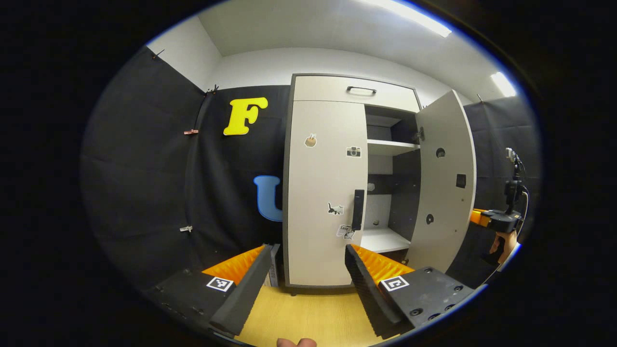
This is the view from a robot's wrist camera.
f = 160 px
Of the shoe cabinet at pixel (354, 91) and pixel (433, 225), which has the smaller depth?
pixel (433, 225)
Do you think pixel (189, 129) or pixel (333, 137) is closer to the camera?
pixel (333, 137)
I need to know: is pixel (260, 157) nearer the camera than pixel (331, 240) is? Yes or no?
no
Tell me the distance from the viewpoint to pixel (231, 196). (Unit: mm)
854 millimetres
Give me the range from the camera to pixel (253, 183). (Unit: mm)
891 millimetres
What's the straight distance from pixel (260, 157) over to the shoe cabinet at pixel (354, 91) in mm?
658 millimetres
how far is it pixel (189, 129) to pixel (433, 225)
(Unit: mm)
1297 millimetres
